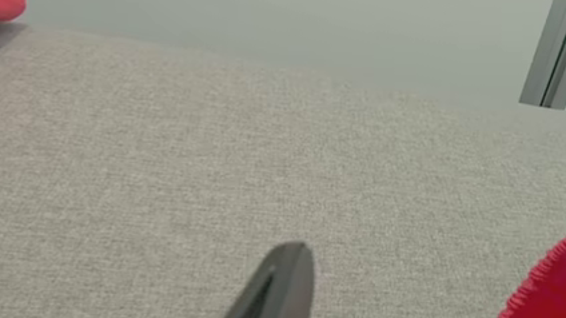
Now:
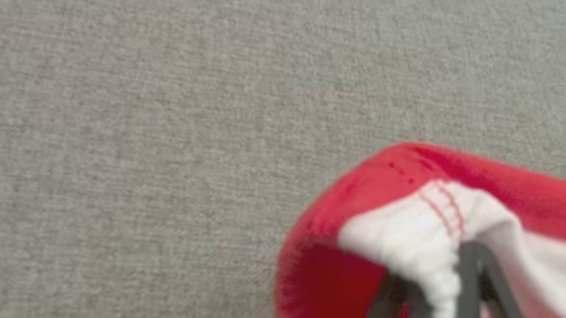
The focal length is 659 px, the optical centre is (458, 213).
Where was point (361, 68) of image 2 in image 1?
[453, 220]
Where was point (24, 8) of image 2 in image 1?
[257, 200]
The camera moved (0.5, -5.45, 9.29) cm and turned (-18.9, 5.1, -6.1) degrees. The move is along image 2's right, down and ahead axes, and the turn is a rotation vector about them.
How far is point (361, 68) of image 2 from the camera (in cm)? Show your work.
In image 1: (453, 220)
Lens distortion: small
With the camera's turn undone = (453, 220) rotated by (18.9, -5.1, 6.1) degrees = (403, -9)
Shift in y = -9 - 68 = -77 px
Pixels from centre = -9 - 213 = -222 px
Depth = (focal length * move down - pixels from centre * move ahead) / shift = (659 * (-5.45) - (-222) * 9.29) / (-77) = (-3591.55 - (-2062.38)) / (-77) = -1529.17 / (-77) = 19.9 cm
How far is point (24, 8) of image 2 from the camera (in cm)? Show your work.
In image 1: (257, 200)
Lens distortion: too large to triangulate
Depth ~ 16.5 cm
